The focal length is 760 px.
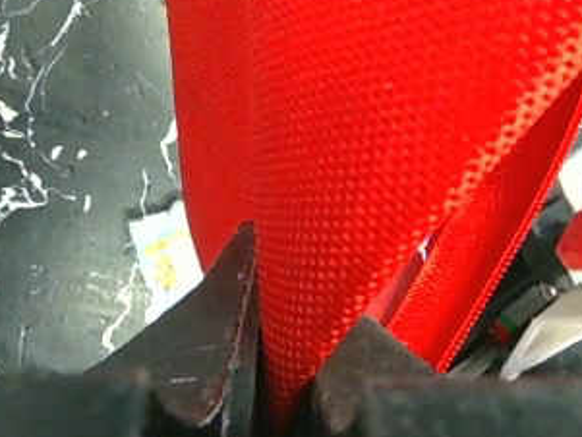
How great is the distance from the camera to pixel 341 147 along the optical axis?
0.072 meters

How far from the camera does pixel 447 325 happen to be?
15.9cm

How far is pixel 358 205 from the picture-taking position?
72mm

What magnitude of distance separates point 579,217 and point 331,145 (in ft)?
0.522

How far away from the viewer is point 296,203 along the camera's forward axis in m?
0.077

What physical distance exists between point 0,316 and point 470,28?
1.128 feet

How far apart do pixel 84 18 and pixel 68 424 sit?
0.343m

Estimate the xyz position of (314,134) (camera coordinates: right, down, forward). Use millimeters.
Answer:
(2, -8, 74)

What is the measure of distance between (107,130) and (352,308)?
1.001 feet

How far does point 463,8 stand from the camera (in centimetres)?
6.4

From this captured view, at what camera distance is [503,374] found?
0.242 m

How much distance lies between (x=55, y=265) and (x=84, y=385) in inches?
13.75

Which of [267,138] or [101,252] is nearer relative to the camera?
[267,138]

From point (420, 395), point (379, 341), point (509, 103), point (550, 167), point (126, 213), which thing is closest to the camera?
point (420, 395)

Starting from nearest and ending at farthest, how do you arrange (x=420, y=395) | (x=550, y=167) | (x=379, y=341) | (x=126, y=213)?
1. (x=420, y=395)
2. (x=379, y=341)
3. (x=550, y=167)
4. (x=126, y=213)

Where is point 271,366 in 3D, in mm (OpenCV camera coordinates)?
(-2, 16, 86)

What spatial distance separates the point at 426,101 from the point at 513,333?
0.642 ft

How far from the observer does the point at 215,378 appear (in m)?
0.077

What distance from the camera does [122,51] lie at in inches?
14.00

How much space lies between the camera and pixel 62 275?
0.369 metres

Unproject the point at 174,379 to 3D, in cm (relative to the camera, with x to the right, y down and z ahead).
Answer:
(-1.1, 1.6, 7.7)

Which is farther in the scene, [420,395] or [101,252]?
[101,252]

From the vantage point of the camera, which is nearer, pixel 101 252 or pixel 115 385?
pixel 115 385
